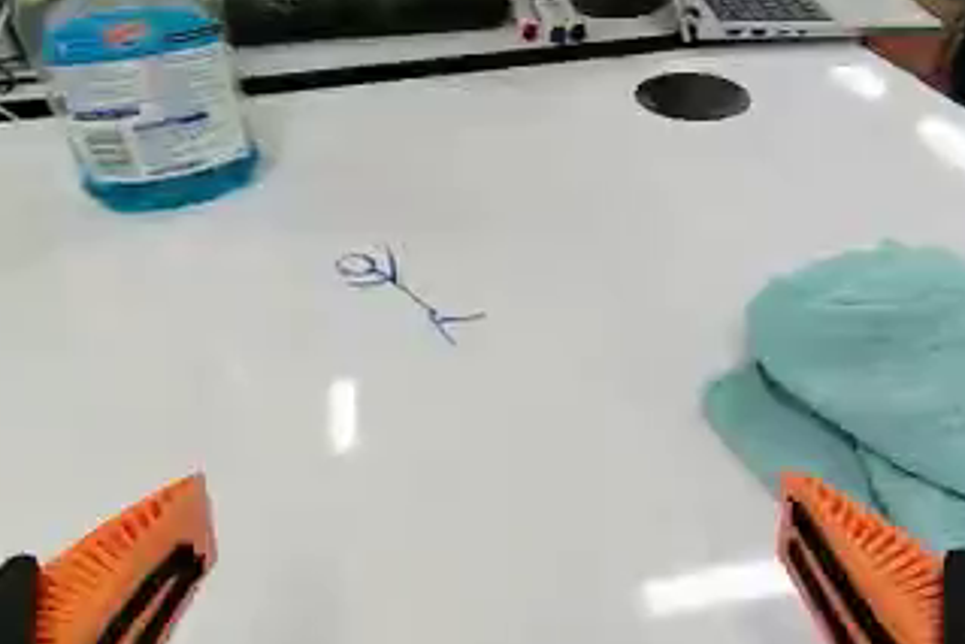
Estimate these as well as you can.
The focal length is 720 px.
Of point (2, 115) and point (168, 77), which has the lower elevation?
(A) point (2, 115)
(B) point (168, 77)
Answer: A
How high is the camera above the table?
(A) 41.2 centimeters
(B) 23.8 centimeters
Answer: B
